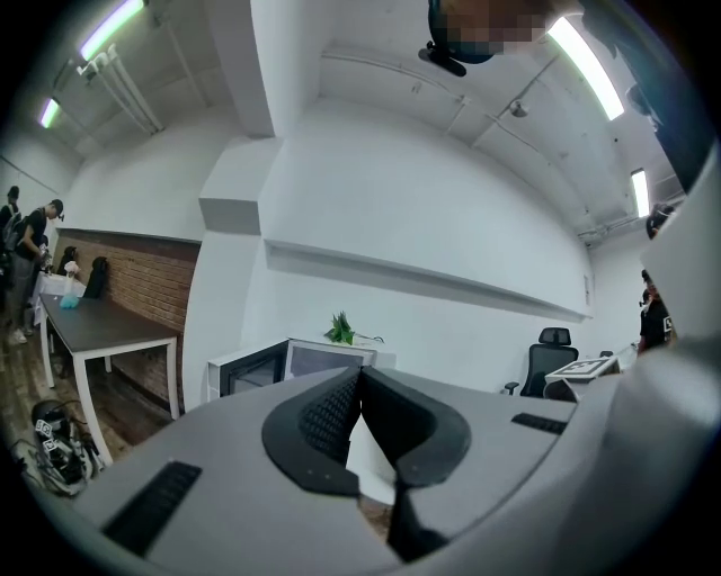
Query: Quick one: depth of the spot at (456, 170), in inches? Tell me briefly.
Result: The spot at (456, 170) sits 49.4 inches from the camera.
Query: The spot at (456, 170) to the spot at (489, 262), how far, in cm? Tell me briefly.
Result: Measured in 3D, the distance from the spot at (456, 170) to the spot at (489, 262) is 89.3 centimetres.
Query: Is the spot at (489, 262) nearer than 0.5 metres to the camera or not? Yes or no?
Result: no
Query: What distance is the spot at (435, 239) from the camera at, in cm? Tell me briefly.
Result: The camera sees the spot at (435, 239) at a depth of 106.9 centimetres.
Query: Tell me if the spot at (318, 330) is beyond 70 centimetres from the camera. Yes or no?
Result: yes
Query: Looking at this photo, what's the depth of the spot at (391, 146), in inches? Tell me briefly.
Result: The z-distance from the camera to the spot at (391, 146) is 45.0 inches.
